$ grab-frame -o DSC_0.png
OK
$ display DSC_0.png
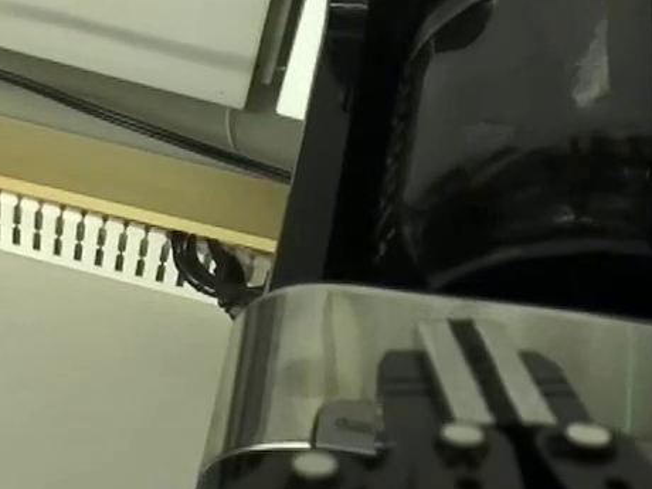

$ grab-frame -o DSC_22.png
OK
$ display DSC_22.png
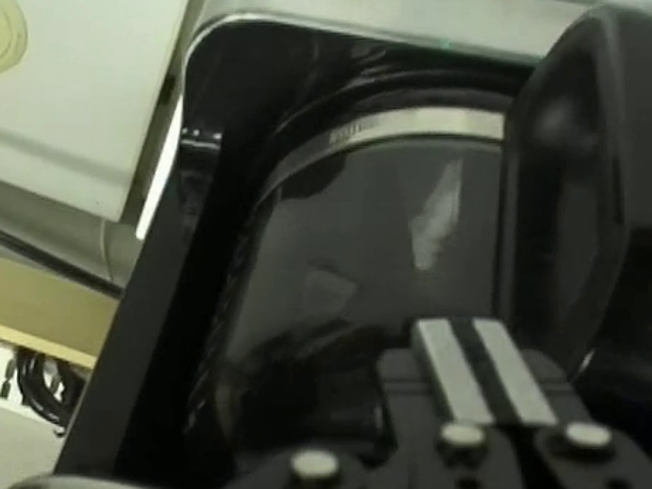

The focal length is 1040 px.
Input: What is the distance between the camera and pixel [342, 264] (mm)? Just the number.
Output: 310
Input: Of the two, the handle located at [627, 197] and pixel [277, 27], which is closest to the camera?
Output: handle located at [627, 197]
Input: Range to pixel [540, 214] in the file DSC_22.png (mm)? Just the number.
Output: 286
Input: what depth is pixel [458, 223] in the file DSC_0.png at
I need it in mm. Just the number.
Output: 319
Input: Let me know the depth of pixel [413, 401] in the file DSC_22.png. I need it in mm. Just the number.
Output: 153
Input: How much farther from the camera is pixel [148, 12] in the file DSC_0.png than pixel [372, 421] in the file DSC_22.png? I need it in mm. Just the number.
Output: 385
